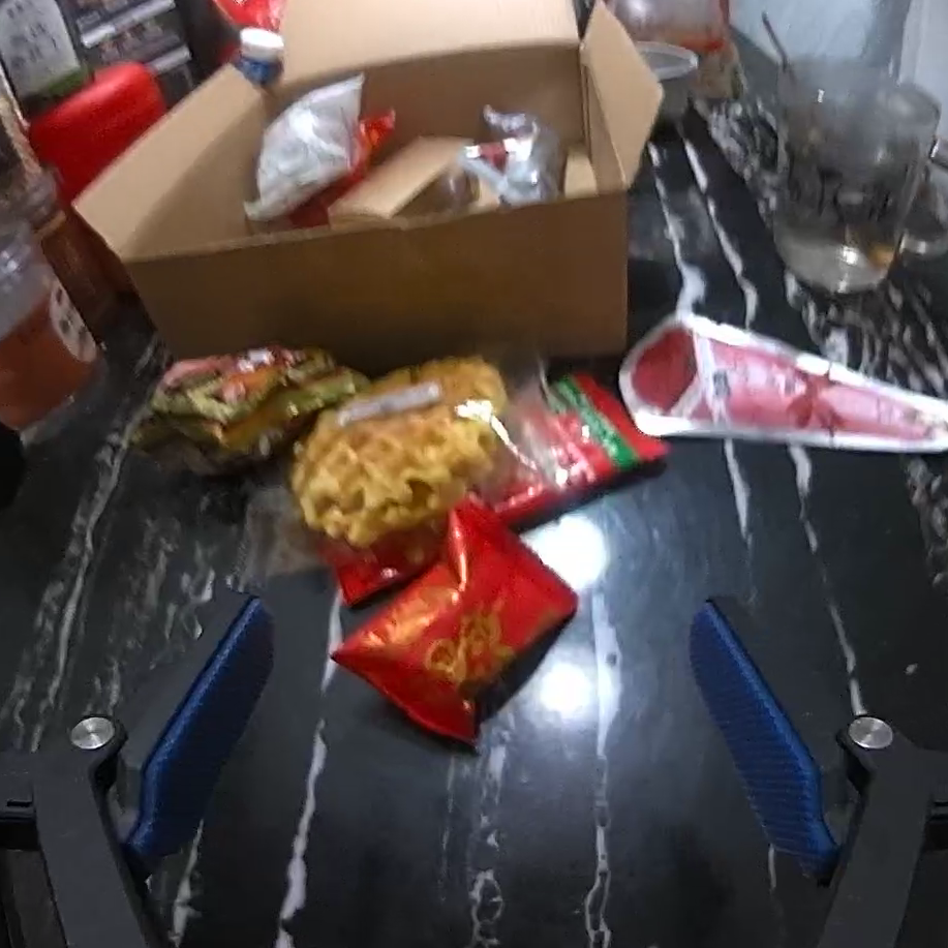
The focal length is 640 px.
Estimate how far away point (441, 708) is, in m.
0.177
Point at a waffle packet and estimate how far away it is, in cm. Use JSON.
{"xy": [391, 467], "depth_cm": 21.5}
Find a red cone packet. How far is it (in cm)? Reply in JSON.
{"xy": [786, 397], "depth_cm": 24.9}
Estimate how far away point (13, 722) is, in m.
0.200
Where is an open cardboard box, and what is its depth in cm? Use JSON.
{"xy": [391, 288], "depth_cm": 26.4}
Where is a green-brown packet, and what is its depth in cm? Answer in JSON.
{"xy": [243, 405], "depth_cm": 23.0}
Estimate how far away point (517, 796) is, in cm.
17.3
